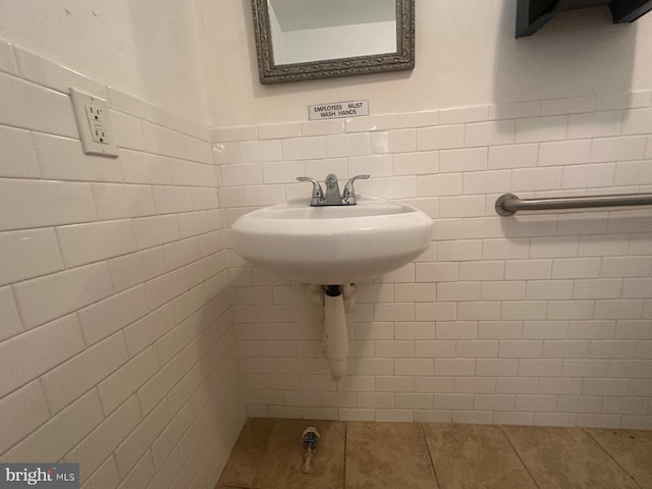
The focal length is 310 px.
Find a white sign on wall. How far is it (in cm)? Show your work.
Position in the image: (338, 110)
Opposite edges: (308, 113), (368, 107)
Span in the image = sqrt((368 - 308)^2 + (113 - 107)^2) = 60 px
True span ≈ 18.2 cm
Distance from the camera = focal length * true span / span in the image = 310 * 18.2 / 60 = 94.0 cm
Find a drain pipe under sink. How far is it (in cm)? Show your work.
Position in the image: (335, 324)
Opposite edges: (332, 285), (338, 379)
Span in the image = sqrt((338 - 332)^2 + (379 - 285)^2) = 94 px
True span ≈ 27.1 cm
Distance from the camera = focal length * true span / span in the image = 310 * 27.1 / 94 = 89.4 cm
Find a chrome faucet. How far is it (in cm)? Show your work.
Position in the image: (332, 191)
Opposite edges: (299, 180), (370, 175)
Span in the image = sqrt((370 - 299)^2 + (180 - 175)^2) = 71 px
True span ≈ 20.7 cm
Distance from the camera = focal length * true span / span in the image = 310 * 20.7 / 71 = 90.4 cm
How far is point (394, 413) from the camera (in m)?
1.078
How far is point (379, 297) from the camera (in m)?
1.011
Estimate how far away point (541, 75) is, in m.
0.859
